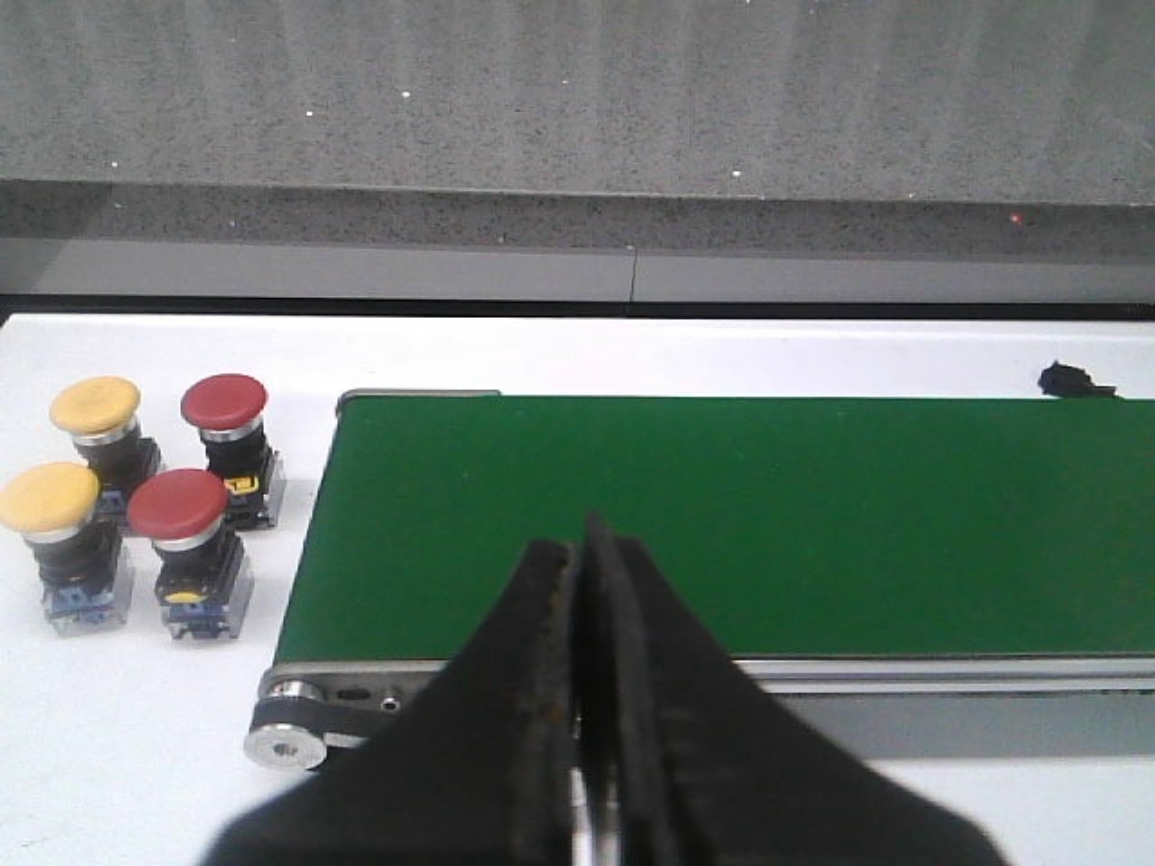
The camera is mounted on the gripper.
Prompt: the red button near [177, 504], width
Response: 37 millimeters or so.

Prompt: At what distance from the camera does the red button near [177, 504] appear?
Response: It's about 365 millimeters away.

